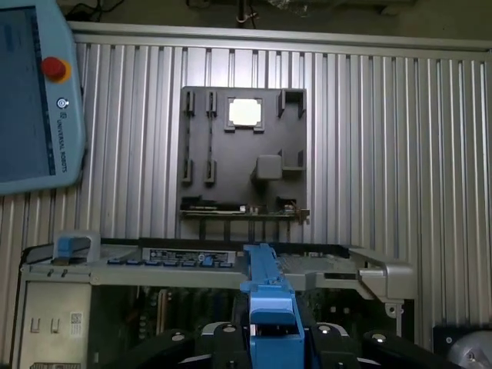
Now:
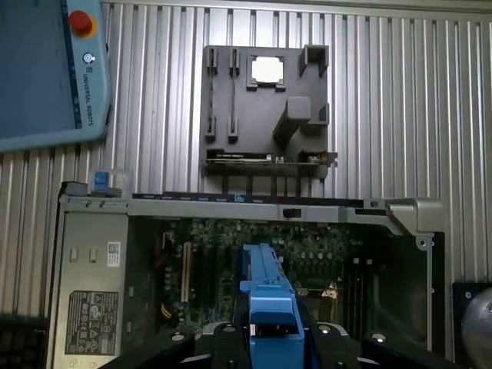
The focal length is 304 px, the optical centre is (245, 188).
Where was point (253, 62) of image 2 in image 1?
[230, 104]
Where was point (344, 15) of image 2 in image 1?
[325, 53]
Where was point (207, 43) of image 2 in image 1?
[185, 83]
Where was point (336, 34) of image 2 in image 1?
[316, 72]
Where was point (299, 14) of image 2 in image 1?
[278, 52]
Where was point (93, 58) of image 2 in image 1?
[67, 102]
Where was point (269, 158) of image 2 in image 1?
[243, 210]
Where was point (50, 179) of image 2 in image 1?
[25, 222]
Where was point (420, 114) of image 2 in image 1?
[401, 155]
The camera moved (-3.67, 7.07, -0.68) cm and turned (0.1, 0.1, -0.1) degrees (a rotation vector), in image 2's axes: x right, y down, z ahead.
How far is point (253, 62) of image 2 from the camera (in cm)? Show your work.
Same point in image 1: (230, 104)
Lens distortion: small
With the camera's turn undone = (230, 104) rotated by (-0.1, -0.1, 0.1) degrees = (230, 105)
Disparity in y = 105 - 62 = 43 px
Pixels from centre = 105 - 188 = -83 px
Depth = (focal length × move down - pixels from centre × move ahead) / disparity = (304 × 7.07 - (-83) × (-0.68)) / 43 = (2149.28 - 56.44) / 43 = 2092.84 / 43 = 48.7 cm
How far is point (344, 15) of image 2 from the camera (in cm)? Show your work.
Same point in image 1: (325, 53)
Lens distortion: small
With the camera's turn undone = (325, 53) rotated by (-0.1, -0.1, 0.1) degrees = (325, 54)
Disparity in y = 54 - 15 = 39 px
Pixels from centre = 54 - 188 = -134 px
Depth = (focal length × move down - pixels from centre × move ahead) / disparity = (304 × 7.07 - (-134) × (-0.68)) / 39 = (2149.28 - 91.12) / 39 = 2058.16 / 39 = 52.8 cm
